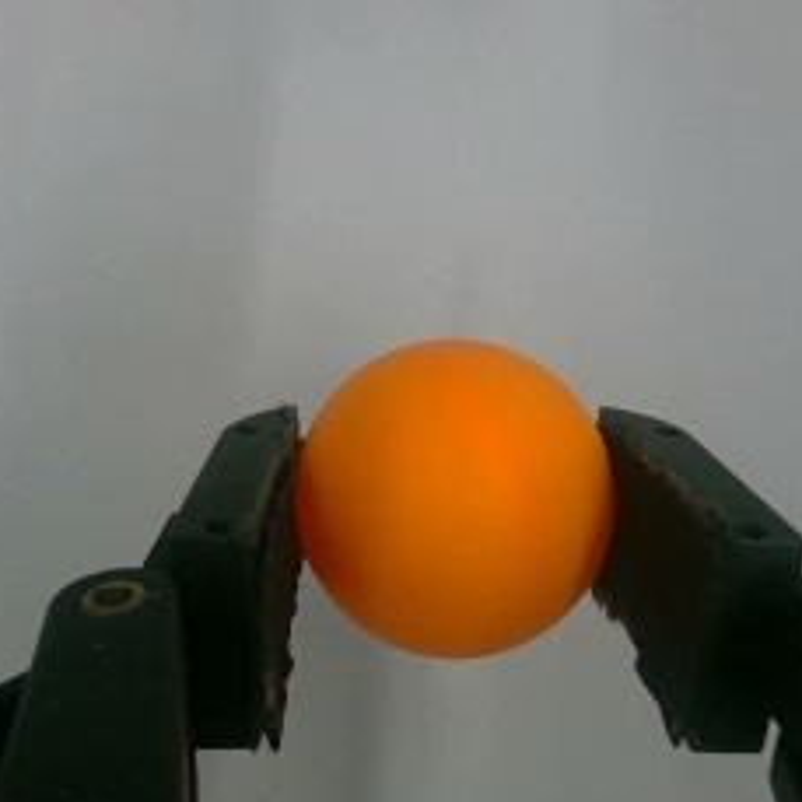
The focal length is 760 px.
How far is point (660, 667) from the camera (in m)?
0.078
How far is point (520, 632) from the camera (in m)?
0.079
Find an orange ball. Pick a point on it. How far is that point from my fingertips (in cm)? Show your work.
Where the fingertips would meet: pixel (446, 471), depth: about 11.4 cm
Orange ball: pixel (450, 481), depth: about 7.5 cm
Forward = object depth - fingertip depth = 7.5 - 11.4 = -3.9 cm
Right of the fingertips: about -0.3 cm
Down from the fingertips: about -0.1 cm
Total distance = sqrt(forward^2 + right^2 + down^2) = sqrt((-3.9)^2 + (-0.3)^2 + (-0.1)^2) = 3.9 cm
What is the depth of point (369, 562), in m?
0.077
